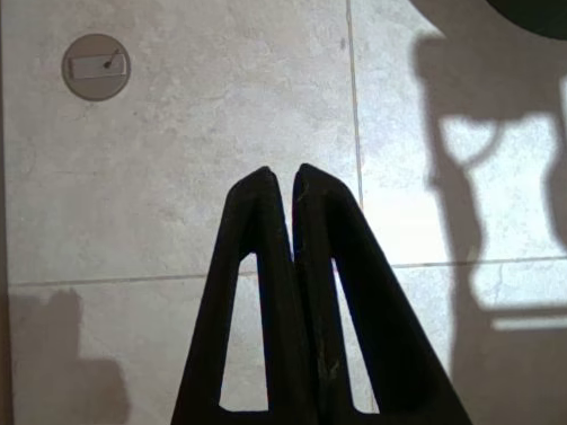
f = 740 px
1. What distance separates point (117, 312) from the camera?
60.8 cm.
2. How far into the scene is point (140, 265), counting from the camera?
61.4 cm.
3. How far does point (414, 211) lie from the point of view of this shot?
64.5 cm.
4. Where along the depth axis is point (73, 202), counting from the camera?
61.1 cm.
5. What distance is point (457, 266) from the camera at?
64.4 cm.
